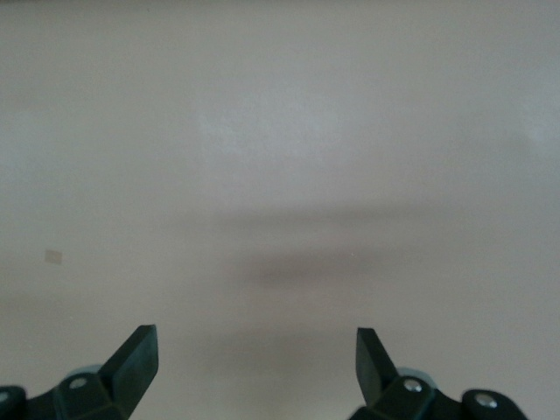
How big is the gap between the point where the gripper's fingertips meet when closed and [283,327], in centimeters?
46.3

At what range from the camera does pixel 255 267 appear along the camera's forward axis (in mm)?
589

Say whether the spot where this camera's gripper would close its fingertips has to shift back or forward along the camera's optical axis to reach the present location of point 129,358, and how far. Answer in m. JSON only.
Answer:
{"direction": "back", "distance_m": 0.042}

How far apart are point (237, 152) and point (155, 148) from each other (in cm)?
13.9

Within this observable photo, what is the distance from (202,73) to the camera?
0.55 m

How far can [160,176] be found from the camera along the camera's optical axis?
0.57 meters

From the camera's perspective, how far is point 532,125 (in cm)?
54.8

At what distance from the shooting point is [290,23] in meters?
0.54

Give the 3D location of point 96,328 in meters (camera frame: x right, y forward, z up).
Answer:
(-0.338, 0.612, -0.214)

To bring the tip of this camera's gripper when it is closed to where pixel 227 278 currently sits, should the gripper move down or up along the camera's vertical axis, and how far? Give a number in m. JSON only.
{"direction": "down", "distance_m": 0.058}

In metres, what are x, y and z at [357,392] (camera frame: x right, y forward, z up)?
(0.137, 0.613, -0.330)

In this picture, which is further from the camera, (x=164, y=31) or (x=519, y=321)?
(x=519, y=321)

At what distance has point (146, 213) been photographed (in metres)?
0.58

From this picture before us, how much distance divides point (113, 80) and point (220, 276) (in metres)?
0.37

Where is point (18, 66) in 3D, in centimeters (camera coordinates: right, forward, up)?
(-43.6, 55.6, 23.9)

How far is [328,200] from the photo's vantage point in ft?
1.88

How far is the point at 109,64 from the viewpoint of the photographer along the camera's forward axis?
552 millimetres

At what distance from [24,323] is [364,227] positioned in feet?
2.10

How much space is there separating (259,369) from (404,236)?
35.2cm

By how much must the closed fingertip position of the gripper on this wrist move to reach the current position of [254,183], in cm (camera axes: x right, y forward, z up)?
(-3.6, 40.8, 10.7)

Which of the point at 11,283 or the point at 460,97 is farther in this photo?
the point at 11,283

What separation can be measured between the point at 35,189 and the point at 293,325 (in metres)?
0.51

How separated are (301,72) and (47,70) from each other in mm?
420

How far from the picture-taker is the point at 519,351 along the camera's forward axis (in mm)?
595
